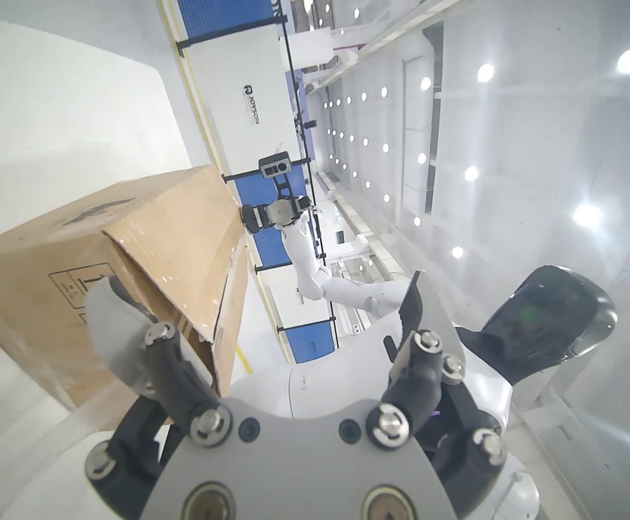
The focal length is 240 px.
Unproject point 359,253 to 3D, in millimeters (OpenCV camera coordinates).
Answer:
(1738, -333, 7100)

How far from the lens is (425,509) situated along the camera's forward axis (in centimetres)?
4.3

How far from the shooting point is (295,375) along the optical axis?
1.960 feet

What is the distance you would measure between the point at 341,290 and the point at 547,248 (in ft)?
16.268

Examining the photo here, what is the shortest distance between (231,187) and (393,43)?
5755 mm

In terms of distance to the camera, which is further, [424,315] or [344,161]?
[344,161]

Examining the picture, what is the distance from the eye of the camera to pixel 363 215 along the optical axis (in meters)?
7.872

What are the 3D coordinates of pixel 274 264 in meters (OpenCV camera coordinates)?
(-0.406, -0.004, 3.653)

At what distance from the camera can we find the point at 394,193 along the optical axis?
22.147ft

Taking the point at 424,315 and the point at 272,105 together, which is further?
the point at 272,105

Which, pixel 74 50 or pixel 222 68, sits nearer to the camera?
pixel 74 50

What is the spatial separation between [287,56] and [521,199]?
439.1 centimetres

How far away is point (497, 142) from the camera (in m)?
4.005

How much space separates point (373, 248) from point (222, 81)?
5.661 metres

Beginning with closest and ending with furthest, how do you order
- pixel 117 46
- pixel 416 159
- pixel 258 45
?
pixel 117 46 < pixel 258 45 < pixel 416 159

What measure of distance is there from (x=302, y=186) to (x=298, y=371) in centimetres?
280.9

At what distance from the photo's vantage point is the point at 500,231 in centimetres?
437.5

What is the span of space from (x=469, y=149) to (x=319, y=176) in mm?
4354

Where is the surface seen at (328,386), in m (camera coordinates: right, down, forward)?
(0.063, 0.280, 0.536)

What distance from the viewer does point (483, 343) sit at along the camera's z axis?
1.658 ft

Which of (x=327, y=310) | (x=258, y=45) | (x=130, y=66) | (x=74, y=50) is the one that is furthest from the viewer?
(x=327, y=310)

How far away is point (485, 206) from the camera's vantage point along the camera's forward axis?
4.556 m

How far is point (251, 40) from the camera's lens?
7.395 feet
